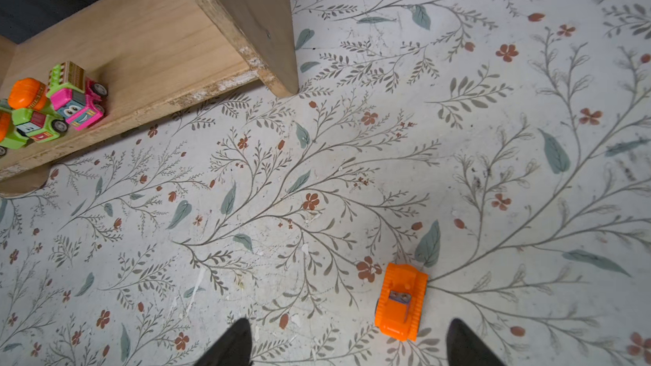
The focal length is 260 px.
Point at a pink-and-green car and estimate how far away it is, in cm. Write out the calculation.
Position in the image: (75, 93)
Endpoints: (59, 114), (89, 78)
Size in the image = √((89 - 59)² + (114 - 78)²) = 47 px
True size ≈ 4.1 cm
Depth = focal length · true size / size in the image = 260 · 4.1 / 47 = 22.7 cm
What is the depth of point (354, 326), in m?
0.20
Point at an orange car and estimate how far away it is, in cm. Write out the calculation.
Position in the image: (403, 288)
Endpoints: (379, 298), (422, 306)
Size in the image = √((422 - 379)² + (306 - 298)²) = 44 px
True size ≈ 2.8 cm
Depth = focal length · true size / size in the image = 260 · 2.8 / 44 = 16.5 cm
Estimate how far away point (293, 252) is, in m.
0.23
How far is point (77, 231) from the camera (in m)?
0.32
